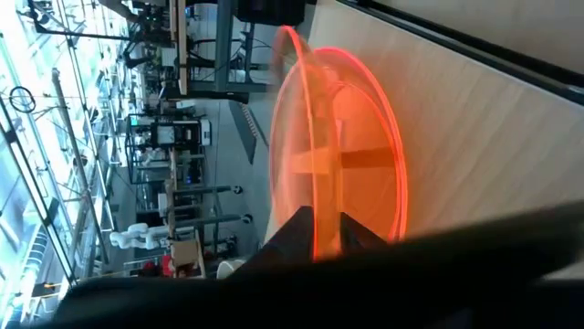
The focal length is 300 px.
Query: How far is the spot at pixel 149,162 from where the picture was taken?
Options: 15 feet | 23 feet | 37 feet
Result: 15 feet
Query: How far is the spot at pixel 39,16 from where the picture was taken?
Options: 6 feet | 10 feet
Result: 10 feet
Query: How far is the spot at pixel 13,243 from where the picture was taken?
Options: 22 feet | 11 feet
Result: 11 feet
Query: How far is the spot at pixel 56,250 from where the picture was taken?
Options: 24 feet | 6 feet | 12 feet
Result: 12 feet
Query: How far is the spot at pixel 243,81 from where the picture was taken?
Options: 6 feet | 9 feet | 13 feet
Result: 9 feet
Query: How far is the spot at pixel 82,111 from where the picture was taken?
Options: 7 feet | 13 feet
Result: 13 feet
